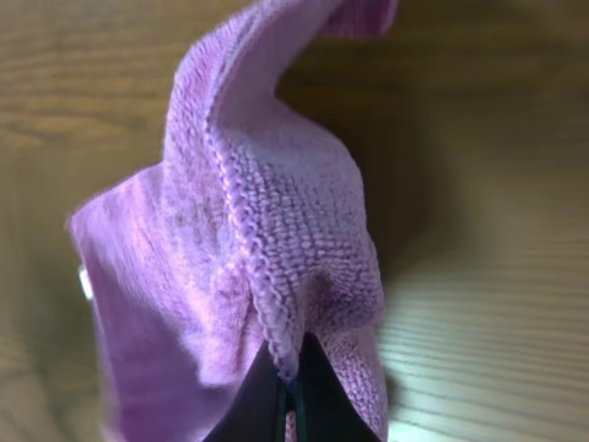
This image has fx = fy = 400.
1. depth from camera for the spot at x=4, y=384
In m, please. No need to be exact.
0.34 m
2. Tell me by how much the spot at x=68, y=201 is farther from the camera than the spot at x=571, y=274. In m, please. No need to be exact.
0.12 m
3. Say the depth of the spot at x=19, y=319. In m, please. No need to be exact.
0.32 m
